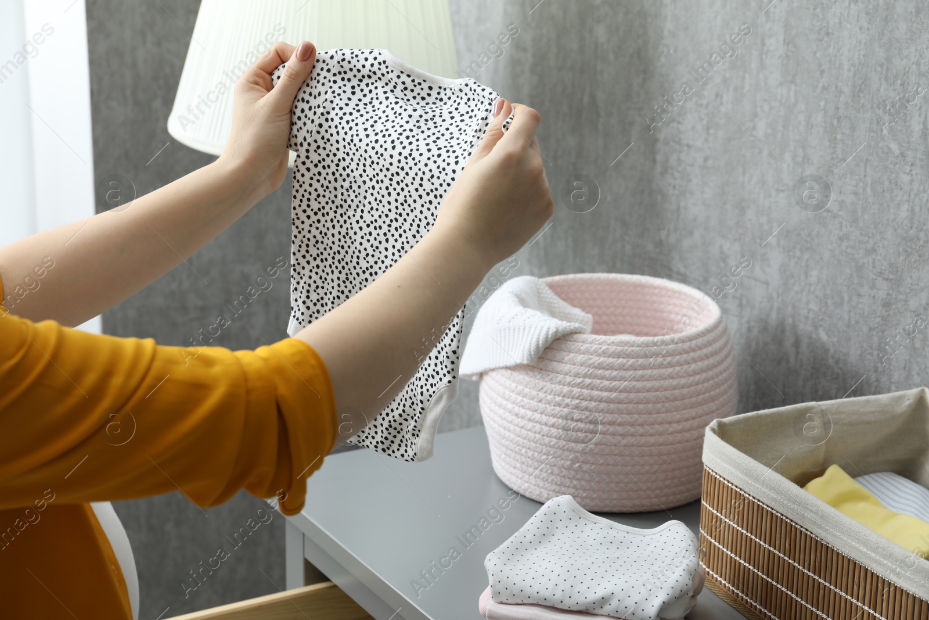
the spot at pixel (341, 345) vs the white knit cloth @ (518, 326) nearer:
The spot at pixel (341, 345).
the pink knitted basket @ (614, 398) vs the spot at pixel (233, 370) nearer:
The spot at pixel (233, 370).
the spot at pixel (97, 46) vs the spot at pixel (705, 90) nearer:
The spot at pixel (705, 90).
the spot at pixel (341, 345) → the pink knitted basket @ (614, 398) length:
45cm.
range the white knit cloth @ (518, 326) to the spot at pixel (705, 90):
35cm.
